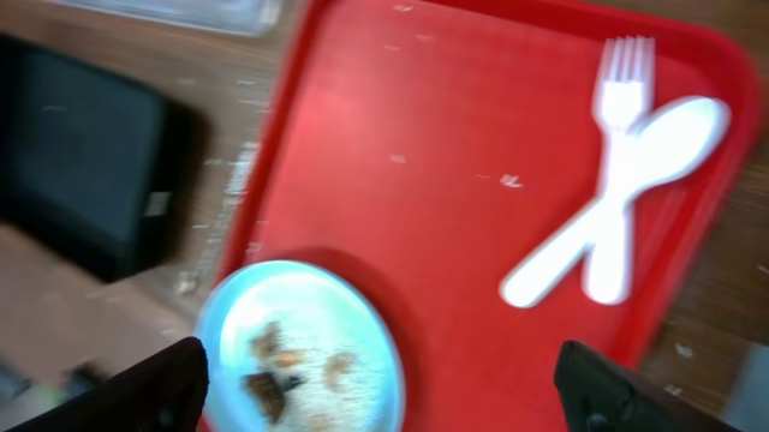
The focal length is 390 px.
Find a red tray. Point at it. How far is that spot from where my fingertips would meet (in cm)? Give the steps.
Where the fingertips would meet: at (380, 358), depth ≈ 9.5 cm
Red tray: at (436, 94), depth ≈ 27.8 cm
Forward = object depth − fingertip depth = 27.8 − 9.5 = 18.3 cm
Right of the fingertips ≈ 4.0 cm
Down from the fingertips ≈ -12.1 cm
Distance = √(forward² + right² + down²) = √(18.3² + 4.0² + (-12.1)²) = 22.3 cm
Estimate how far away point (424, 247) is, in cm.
28.5
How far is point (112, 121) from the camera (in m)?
0.388
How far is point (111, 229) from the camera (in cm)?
39.5
